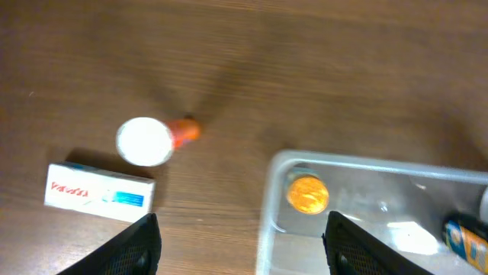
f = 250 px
<question>depth of the white Panadol box
Measure in centimetres. Tell me briefly.</question>
<answer>29 centimetres or so.</answer>
<question>Is the breadth of the gold cap at pixel (308, 193) smaller than 10 centimetres? Write 1 for yes and 0 for no.</question>
<answer>1</answer>
<question>Given the white cap at pixel (145, 141) and the gold cap at pixel (308, 193), return the one closer to the camera. Tell me briefly.</question>
<answer>Should be the white cap.</answer>
